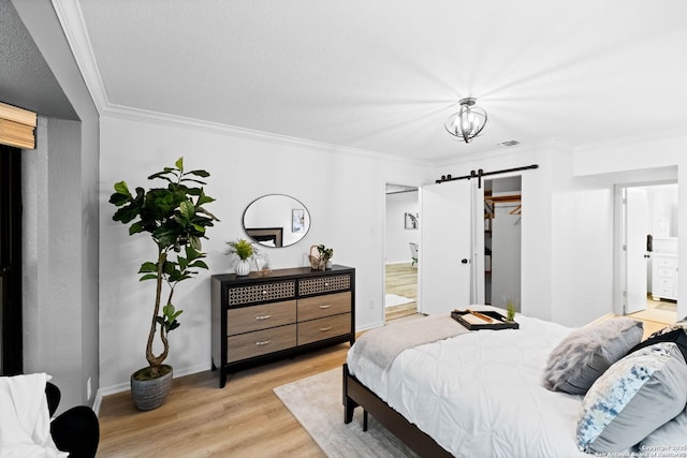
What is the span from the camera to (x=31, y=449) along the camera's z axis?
3.97 ft

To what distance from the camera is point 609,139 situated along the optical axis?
3.83 metres

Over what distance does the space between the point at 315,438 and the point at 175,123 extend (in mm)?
2927

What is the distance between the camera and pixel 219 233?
332 centimetres

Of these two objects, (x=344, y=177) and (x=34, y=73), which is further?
(x=344, y=177)

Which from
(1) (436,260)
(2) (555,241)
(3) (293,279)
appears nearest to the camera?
(3) (293,279)

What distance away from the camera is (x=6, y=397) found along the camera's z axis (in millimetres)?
1289

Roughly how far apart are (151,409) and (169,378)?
24cm

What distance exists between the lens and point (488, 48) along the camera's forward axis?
1.85 metres

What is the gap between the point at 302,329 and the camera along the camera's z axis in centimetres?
333

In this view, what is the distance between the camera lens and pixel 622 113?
292cm

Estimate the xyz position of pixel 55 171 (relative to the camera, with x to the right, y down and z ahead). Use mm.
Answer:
(-1754, -353, 1970)

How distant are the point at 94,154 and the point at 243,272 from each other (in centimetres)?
153

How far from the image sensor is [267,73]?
2.20 metres

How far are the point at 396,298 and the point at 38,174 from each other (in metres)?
5.31

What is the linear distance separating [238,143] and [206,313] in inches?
70.6

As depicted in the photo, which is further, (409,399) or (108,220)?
(108,220)

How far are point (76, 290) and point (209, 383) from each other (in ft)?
4.87

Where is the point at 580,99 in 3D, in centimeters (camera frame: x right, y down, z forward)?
(189, -104, 259)

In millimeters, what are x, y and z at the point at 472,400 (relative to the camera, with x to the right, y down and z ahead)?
(622, 826, 1557)

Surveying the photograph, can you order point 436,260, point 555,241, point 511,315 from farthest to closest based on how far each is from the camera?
point 436,260 → point 555,241 → point 511,315

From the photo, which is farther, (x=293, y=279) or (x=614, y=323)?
(x=293, y=279)

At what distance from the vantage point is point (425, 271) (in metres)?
5.08
